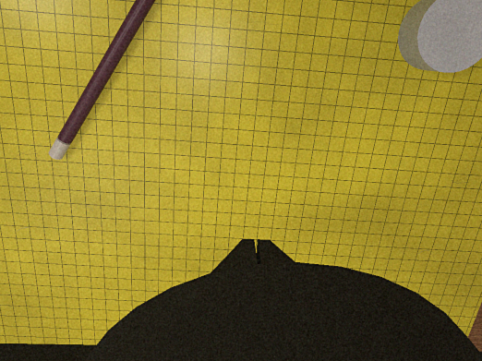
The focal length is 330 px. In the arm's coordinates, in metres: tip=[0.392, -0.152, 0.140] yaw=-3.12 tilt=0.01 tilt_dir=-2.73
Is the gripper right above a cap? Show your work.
Cap: pixel (448, 30)
Spot straight below the gripper: (240, 149)
Error right in the picture ~ 0.104 m
Error up in the picture ~ 0.074 m
Picture right, in the arm's axes = (cos(yaw), sin(yaw)) = (cos(-3.12), sin(-3.12)) = (-1.000, -0.022)
Picture up, in the arm's axes = (-sin(yaw), cos(yaw)) = (0.022, -1.000)
Move = error right * picture right + error up * picture up = 0.104 * (-1.000, -0.022) + 0.074 * (0.022, -1.000) = (-0.102, -0.076) m
New position = tip + move = (0.392, -0.152) + (-0.102, -0.076) = (0.290, -0.228) m
Distance to move = sqrt((-0.102)**2 + (-0.076)**2) = 0.127 m
Lined up (within 0.02 m)? 0.127 >= 0.02, so no
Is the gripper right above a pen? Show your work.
Pen: pixel (109, 61)
Spot straight below the gripper: (240, 149)
Error right in the picture ~ -0.076 m
Error up in the picture ~ 0.053 m
Picture right, in the arm's axes = (cos(yaw), sin(yaw)) = (cos(-3.12), sin(-3.12)) = (-1.000, -0.022)
Picture up, in the arm's axes = (-sin(yaw), cos(yaw)) = (0.022, -1.000)
Move = error right * picture right + error up * picture up = -0.076 * (-1.000, -0.022) + 0.053 * (0.022, -1.000) = (0.077, -0.051) m
New position = tip + move = (0.392, -0.152) + (0.077, -0.051) = (0.469, -0.203) m
Distance to move = sqrt(0.077**2 + (-0.051)**2) = 0.092 m
Lined up (within 0.02 m)? 0.092 >= 0.02, so no
